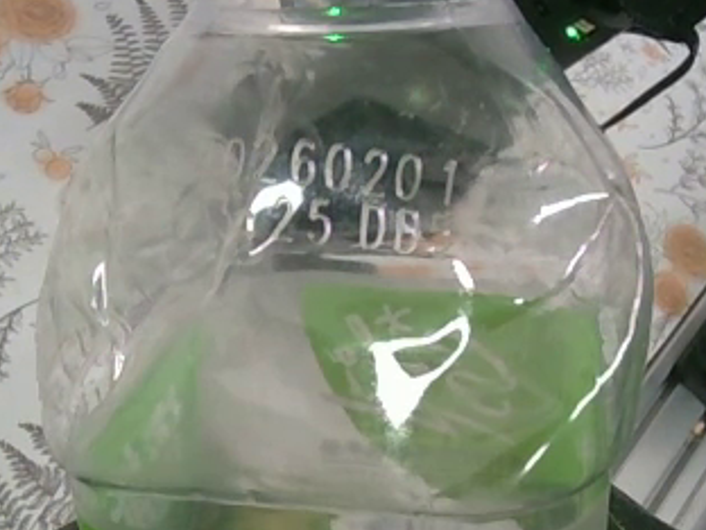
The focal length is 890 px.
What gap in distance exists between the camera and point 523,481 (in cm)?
7.0

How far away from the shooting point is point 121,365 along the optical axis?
0.07 m

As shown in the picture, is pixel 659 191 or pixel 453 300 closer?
pixel 453 300

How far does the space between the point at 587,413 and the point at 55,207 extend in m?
0.40

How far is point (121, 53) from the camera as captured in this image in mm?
491

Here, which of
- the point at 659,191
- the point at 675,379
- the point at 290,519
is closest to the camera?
the point at 290,519

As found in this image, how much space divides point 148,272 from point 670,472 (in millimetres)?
460

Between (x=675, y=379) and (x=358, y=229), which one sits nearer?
(x=358, y=229)

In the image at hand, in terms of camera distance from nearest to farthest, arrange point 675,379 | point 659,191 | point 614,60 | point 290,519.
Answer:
point 290,519 < point 675,379 < point 659,191 < point 614,60

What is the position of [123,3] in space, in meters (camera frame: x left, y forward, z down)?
(0.127, 0.508, -0.144)

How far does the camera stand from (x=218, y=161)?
7.7 cm

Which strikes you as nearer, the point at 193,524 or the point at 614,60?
the point at 193,524

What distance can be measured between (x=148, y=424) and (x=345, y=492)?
1.7 cm

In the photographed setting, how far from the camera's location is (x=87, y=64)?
18.91 inches

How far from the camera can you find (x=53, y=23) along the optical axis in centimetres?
48.6

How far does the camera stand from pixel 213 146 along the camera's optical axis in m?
0.08

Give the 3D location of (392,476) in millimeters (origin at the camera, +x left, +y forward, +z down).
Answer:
(-3, 69, 17)

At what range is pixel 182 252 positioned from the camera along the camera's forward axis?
75mm

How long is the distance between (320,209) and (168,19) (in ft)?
1.54

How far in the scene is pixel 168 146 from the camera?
8.0cm

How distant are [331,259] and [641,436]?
0.45 m

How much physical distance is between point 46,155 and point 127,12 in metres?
0.11

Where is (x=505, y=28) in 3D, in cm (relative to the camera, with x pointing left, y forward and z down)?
(-1.4, 8.3, -2.2)
